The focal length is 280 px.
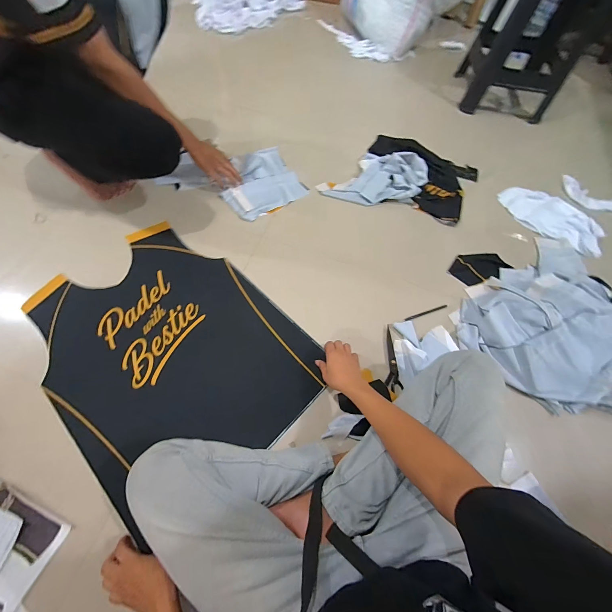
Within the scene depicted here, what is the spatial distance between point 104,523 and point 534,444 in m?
1.162

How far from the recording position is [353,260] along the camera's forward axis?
34.29 inches

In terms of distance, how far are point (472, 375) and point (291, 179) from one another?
0.829 m

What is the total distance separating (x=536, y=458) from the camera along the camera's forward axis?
0.898m

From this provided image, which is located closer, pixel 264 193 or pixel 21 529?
pixel 21 529

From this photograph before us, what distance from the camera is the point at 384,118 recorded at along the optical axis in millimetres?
1700

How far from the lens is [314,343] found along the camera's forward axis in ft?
2.434

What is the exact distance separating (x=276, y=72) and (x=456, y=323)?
6.444 feet

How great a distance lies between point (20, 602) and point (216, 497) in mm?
416

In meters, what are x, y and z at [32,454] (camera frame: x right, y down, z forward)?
(-0.578, 0.313, 0.596)

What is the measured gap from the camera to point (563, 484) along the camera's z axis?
0.861 meters

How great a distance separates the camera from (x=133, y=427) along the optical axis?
63.6 centimetres

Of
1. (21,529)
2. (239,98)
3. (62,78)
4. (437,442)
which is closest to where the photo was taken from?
(437,442)

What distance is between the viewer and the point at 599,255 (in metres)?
0.965

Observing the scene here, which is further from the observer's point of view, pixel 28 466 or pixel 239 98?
pixel 239 98

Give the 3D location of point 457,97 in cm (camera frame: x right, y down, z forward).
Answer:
(85.4, -118.1, 160.6)

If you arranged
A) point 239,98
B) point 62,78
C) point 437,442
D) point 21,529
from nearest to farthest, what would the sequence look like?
1. point 437,442
2. point 21,529
3. point 62,78
4. point 239,98

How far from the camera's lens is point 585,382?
2.290 feet

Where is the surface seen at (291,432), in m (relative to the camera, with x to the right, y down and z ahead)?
(-0.035, 0.287, 0.648)

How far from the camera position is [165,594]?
44.9cm

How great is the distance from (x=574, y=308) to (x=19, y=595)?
1336 mm

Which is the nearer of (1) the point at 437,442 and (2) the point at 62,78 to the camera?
(1) the point at 437,442

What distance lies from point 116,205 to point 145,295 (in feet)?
1.291
